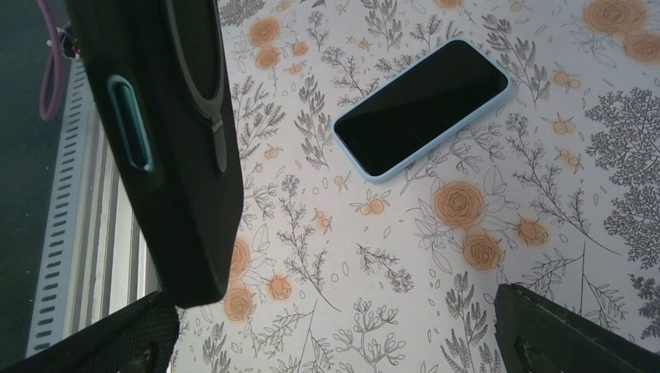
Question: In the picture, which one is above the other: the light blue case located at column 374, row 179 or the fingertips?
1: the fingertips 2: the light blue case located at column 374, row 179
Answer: 2: the light blue case located at column 374, row 179

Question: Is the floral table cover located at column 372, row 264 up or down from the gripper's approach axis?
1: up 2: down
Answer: 2: down

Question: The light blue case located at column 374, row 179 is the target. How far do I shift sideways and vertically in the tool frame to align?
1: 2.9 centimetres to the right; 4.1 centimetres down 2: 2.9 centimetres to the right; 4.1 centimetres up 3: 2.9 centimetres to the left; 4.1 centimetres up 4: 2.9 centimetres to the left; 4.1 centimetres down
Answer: 1: 2.9 centimetres to the right; 4.1 centimetres down

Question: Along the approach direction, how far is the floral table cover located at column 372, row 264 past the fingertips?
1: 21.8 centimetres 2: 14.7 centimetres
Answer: 2: 14.7 centimetres

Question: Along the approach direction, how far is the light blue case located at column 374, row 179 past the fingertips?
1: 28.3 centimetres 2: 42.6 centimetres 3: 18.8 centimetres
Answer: 3: 18.8 centimetres

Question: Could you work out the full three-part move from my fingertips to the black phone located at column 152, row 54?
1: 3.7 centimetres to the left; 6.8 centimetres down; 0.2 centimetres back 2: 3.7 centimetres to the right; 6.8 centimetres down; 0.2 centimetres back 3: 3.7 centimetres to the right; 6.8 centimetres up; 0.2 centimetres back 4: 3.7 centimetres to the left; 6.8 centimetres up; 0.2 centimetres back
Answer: 4: 3.7 centimetres to the left; 6.8 centimetres up; 0.2 centimetres back

